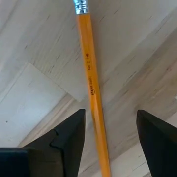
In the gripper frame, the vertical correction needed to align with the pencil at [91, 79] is 1 in up.
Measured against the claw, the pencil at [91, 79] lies left.
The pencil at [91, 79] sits 4 in from the camera.
